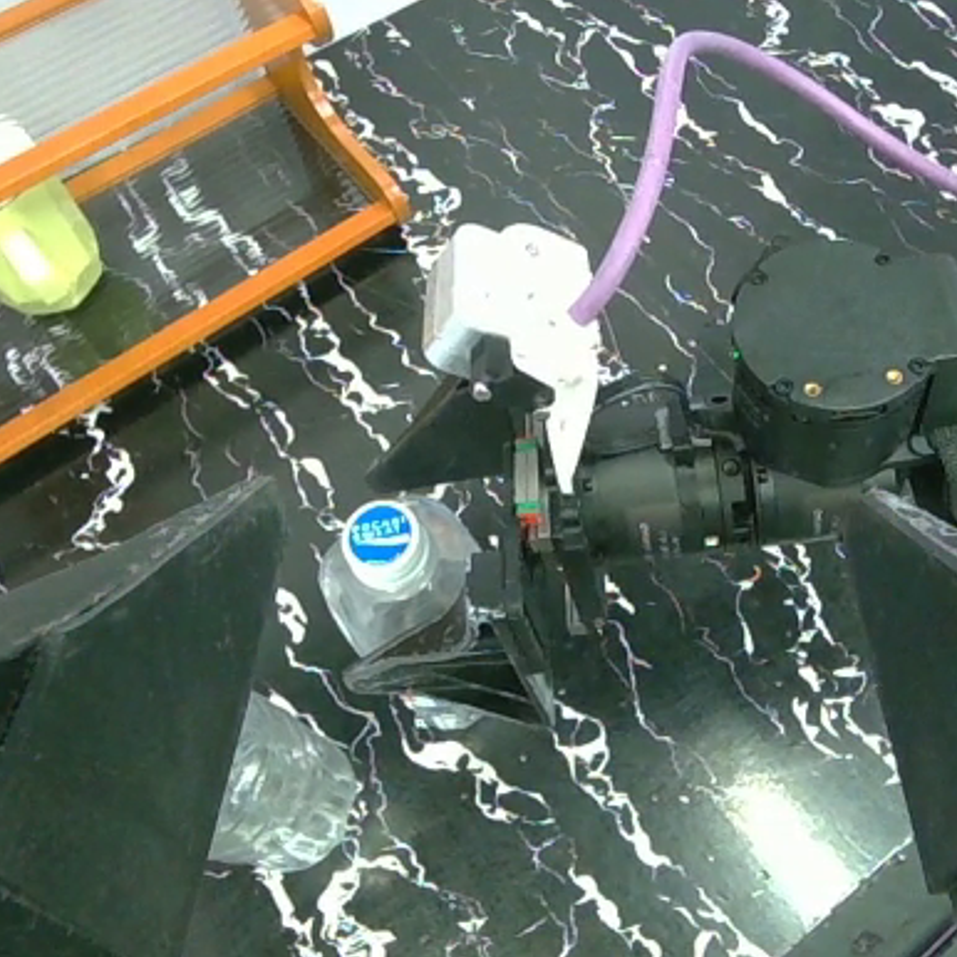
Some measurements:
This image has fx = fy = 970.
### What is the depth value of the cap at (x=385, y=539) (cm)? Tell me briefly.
Depth: 36.2 centimeters.

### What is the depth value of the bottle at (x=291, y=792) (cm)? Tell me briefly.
Depth: 40.2 centimeters.

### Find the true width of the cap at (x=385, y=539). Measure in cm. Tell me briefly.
roughly 2.8 centimeters

